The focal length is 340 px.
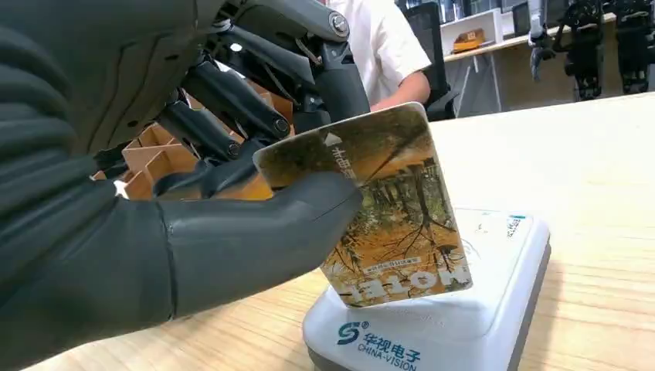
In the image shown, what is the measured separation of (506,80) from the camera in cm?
277.1

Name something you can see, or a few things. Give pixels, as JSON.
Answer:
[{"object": "card reader", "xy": [433, 324]}]

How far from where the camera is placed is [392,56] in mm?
854

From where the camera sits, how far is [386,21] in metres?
0.848

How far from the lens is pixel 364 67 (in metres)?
0.926
